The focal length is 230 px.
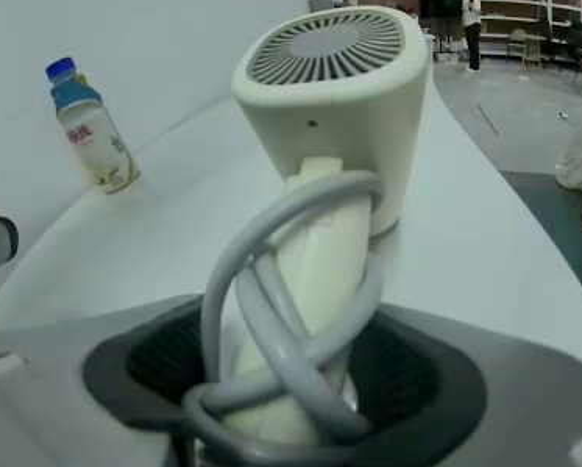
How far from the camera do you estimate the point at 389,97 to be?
64 mm

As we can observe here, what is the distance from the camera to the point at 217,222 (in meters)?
0.201

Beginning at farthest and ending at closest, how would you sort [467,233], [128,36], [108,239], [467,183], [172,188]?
[128,36]
[172,188]
[108,239]
[467,183]
[467,233]

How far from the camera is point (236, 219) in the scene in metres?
0.198

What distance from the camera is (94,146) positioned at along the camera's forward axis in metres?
0.242

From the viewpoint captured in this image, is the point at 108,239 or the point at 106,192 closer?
the point at 108,239

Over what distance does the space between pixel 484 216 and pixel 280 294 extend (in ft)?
0.517

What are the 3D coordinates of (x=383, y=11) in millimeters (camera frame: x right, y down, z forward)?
(44, -99, 74)

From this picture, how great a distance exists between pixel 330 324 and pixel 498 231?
14.1cm

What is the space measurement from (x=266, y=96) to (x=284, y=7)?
110.5 cm

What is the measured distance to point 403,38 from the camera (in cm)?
6.5

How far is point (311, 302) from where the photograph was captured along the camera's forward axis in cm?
7.6

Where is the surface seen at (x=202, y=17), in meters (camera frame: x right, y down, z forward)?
(-0.234, -0.542, 0.419)

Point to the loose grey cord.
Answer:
(281, 300)

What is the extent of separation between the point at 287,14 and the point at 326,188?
114.1 cm

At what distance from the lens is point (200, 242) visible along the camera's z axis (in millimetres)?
187

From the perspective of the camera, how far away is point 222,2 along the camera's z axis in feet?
1.482
